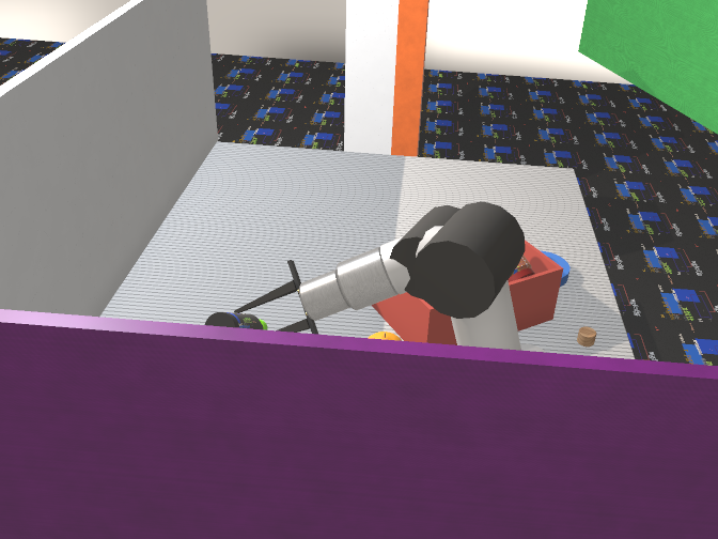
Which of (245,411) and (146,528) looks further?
(146,528)

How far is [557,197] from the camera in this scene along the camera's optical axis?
1.901m

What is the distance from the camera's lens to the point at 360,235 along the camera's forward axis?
5.606 feet

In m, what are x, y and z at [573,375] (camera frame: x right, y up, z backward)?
(0.204, -0.101, -0.700)

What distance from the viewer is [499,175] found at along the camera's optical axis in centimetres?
199.7

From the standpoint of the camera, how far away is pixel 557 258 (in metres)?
1.603

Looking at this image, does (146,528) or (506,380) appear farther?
(146,528)

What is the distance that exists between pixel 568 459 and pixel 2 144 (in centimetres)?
85.5

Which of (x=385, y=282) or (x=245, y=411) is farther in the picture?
(x=385, y=282)

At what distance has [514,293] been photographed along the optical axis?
1357 millimetres

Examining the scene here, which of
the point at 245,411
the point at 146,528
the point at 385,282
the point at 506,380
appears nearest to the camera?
the point at 506,380

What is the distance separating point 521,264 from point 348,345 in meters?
0.726

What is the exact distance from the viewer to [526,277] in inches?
53.56

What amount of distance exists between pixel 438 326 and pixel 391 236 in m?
0.448

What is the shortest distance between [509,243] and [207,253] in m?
0.945

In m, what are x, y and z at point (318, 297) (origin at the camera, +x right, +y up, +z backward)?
(-0.055, -0.039, -1.041)

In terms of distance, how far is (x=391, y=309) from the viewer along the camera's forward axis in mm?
1403

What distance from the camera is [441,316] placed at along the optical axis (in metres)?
1.291

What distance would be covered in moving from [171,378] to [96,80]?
78.2 centimetres

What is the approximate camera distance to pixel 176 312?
1.447 meters

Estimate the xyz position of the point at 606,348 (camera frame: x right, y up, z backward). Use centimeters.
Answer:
(46.7, -14.8, -138.2)

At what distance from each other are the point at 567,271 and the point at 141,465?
1.022m

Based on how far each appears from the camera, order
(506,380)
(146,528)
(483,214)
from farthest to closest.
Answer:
1. (146,528)
2. (483,214)
3. (506,380)
